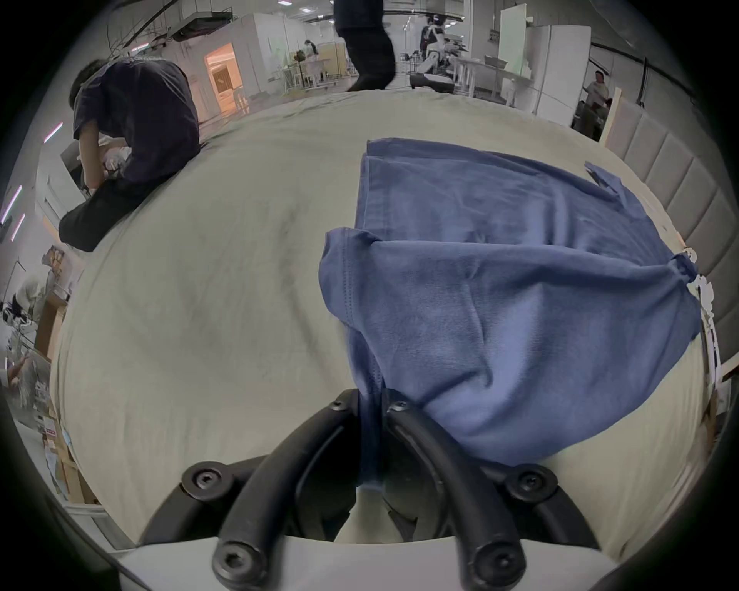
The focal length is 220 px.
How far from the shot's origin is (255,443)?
94mm

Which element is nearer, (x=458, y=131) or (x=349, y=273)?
(x=349, y=273)

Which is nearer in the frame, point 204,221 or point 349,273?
point 349,273

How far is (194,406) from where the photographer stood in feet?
0.338

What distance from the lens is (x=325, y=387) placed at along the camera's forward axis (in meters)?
0.110

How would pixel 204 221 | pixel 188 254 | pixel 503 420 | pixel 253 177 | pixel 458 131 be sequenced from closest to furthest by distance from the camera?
pixel 503 420, pixel 188 254, pixel 204 221, pixel 253 177, pixel 458 131

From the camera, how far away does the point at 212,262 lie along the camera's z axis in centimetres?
16.4

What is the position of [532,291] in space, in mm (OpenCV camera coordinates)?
(100, -3, 111)

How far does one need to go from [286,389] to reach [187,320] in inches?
4.22

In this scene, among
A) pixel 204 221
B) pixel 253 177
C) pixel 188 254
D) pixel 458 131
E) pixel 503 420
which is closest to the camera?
pixel 503 420

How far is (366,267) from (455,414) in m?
0.094

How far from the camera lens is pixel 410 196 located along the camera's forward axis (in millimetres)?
178

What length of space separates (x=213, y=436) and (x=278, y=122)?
2.005ft

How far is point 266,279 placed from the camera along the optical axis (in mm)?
149

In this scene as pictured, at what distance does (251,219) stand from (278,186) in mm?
57

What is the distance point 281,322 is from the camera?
0.131 m

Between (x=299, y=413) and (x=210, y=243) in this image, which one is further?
(x=210, y=243)

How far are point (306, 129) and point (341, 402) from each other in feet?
1.492

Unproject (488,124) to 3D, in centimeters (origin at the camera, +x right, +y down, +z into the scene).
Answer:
(25.9, -37.6, 33.4)

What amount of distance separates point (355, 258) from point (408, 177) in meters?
0.125

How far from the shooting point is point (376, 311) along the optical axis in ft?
0.383

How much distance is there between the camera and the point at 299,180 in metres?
0.217

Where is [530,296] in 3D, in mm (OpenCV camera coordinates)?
(97, 0, 111)
